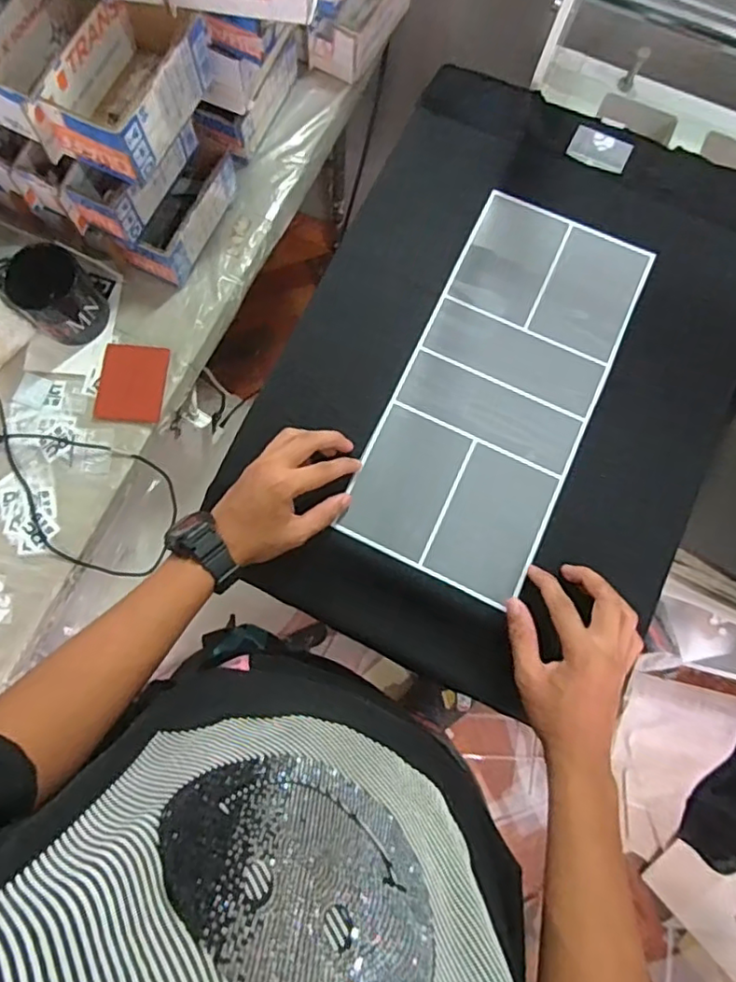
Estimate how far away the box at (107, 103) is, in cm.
57.4
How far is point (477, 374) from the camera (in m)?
0.56
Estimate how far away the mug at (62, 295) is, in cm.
68.7
